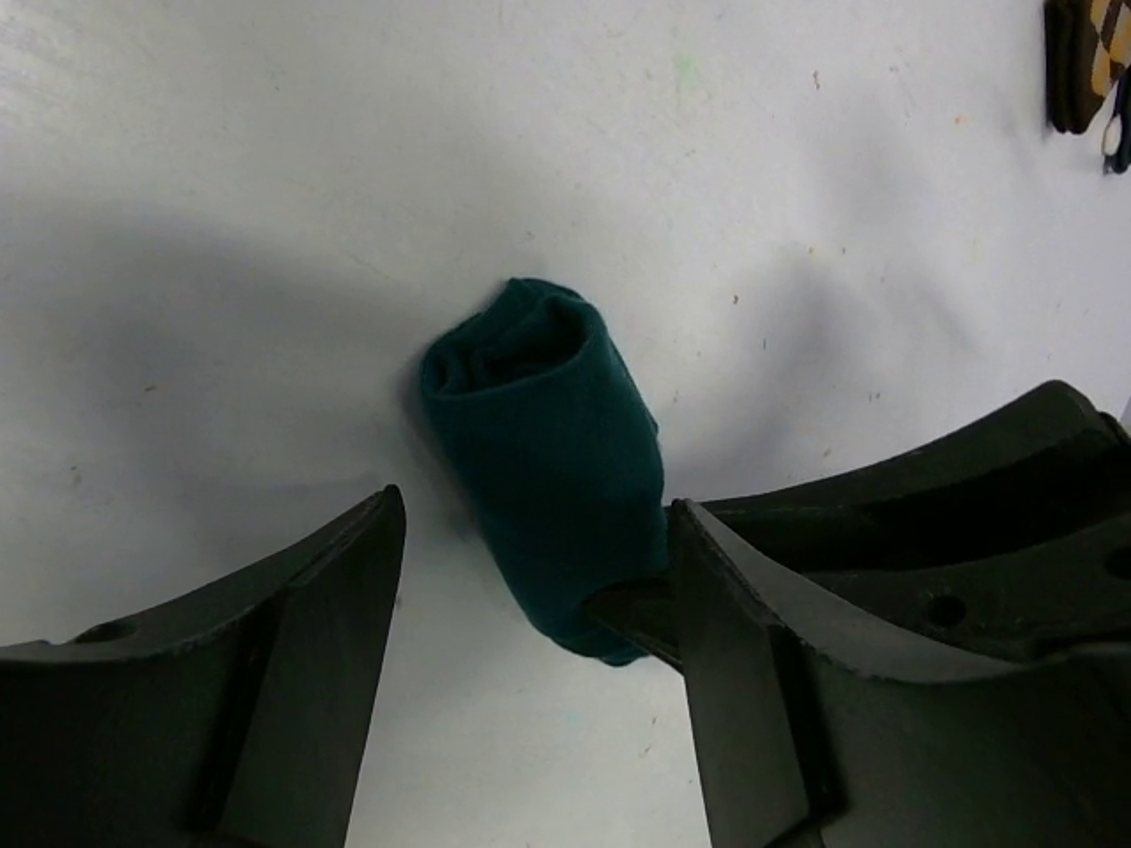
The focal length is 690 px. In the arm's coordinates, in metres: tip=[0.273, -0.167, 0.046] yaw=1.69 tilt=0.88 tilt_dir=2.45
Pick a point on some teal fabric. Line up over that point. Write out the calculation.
Teal fabric: pixel (543, 424)
Going straight down, the gripper lands at: (482, 482)
Offset right in the image ≈ 0.011 m
Offset up in the image ≈ 0.015 m
Image right, in the arm's axes = (cos(yaw), sin(yaw)) = (cos(1.69), sin(1.69)) = (-0.119, 0.993)
Image up, in the arm's axes = (-sin(yaw), cos(yaw)) = (-0.993, -0.119)
Move = offset right * image right + offset up * image up = 0.011 * (-0.119, 0.993) + 0.015 * (-0.993, -0.119) = (-0.016, 0.009) m
Target = tip + move = (0.273, -0.167) + (-0.016, 0.009) = (0.257, -0.158) m
Length of the move = sqrt((-0.016)^2 + 0.009^2) = 0.018 m
Lined up to begin with (within 0.02 m)? 0.018 < 0.02, so yes
